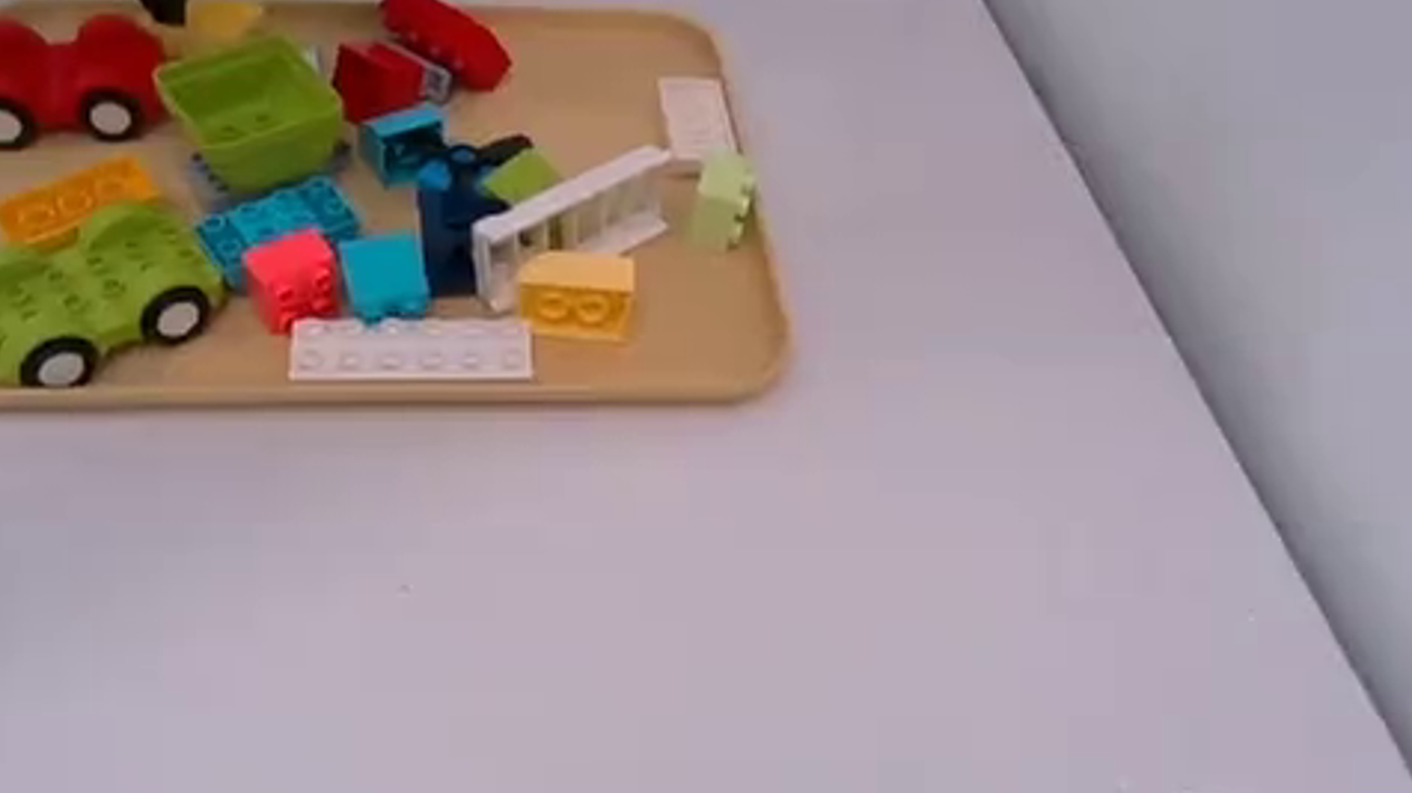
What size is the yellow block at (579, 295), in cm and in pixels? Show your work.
Real span: about 4.8 cm
Endpoints: (517, 290), (632, 300)
Span in the image = sqrt((632 - 517)^2 + (300 - 290)^2) = 115 px
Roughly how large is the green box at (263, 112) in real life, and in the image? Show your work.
Real span: about 7.1 cm
Endpoints: (189, 133), (338, 93)
Span in the image = sqrt((338 - 189)^2 + (133 - 93)^2) = 154 px
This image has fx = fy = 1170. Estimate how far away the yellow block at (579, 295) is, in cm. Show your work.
Distance from the camera = focal length * real span / span in the image = 1170 * 4.8 / 115 = 48.8 cm
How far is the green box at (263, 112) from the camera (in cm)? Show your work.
Distance from the camera = focal length * real span / span in the image = 1170 * 7.1 / 154 = 53.9 cm
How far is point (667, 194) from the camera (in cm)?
55.5
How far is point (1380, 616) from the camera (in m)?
0.449
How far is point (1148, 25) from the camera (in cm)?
58.2
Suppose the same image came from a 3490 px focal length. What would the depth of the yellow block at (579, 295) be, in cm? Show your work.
Distance from the camera = focal length * real span / span in the image = 3490 * 4.8 / 115 = 145.7 cm
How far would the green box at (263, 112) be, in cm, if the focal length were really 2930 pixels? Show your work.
Distance from the camera = focal length * real span / span in the image = 2930 * 7.1 / 154 = 135.1 cm
